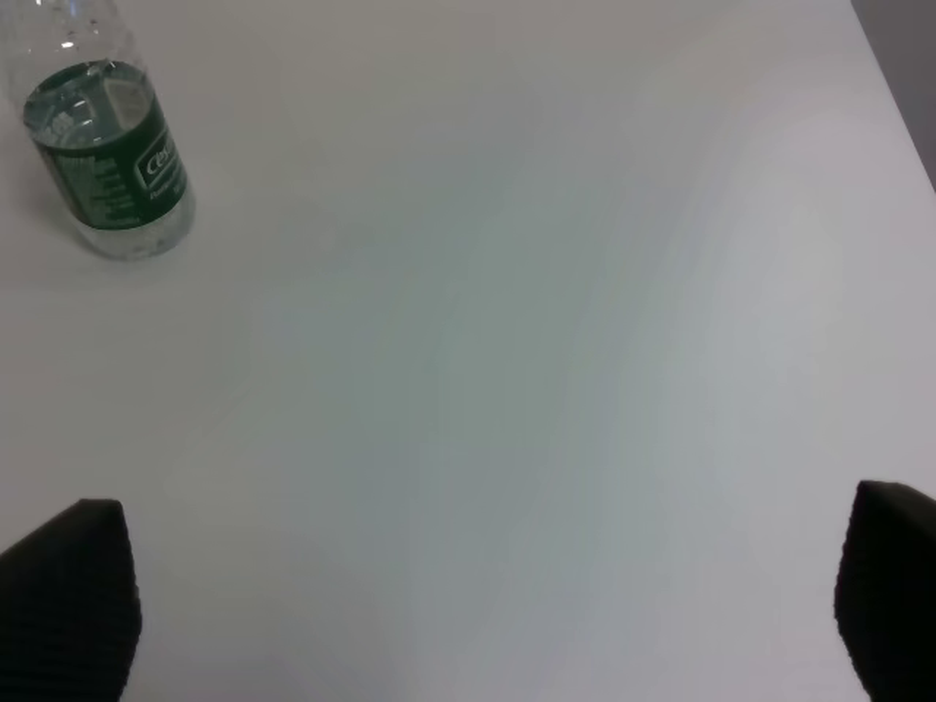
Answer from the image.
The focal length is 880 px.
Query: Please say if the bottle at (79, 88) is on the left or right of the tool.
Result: left
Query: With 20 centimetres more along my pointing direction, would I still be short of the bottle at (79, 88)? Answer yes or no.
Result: yes
